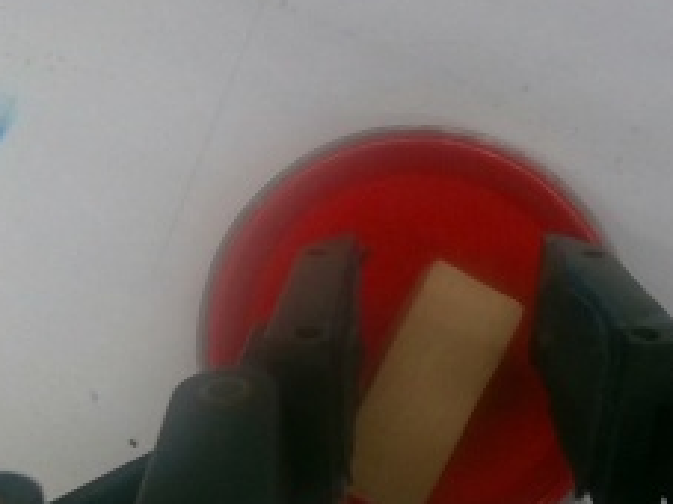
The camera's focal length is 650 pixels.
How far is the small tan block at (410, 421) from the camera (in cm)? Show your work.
Actual span ≈ 3.4 cm
Endpoints: (371, 501), (479, 284)
Span in pixels = √((479 - 371)² + (501 - 284)²) = 242 px
Distance = focal length × actual span / span in pixels = 650 × 3.4 / 242 = 9.1 cm
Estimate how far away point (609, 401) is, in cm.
7.4
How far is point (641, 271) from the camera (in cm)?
13.1
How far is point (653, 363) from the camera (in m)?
0.070
